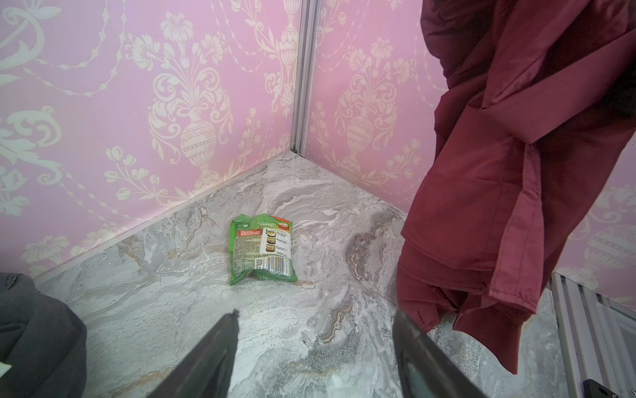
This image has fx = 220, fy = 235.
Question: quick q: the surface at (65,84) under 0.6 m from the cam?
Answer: yes

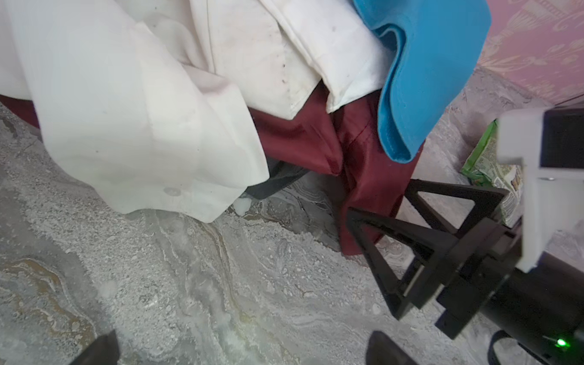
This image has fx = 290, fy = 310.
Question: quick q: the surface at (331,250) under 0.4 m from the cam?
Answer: yes

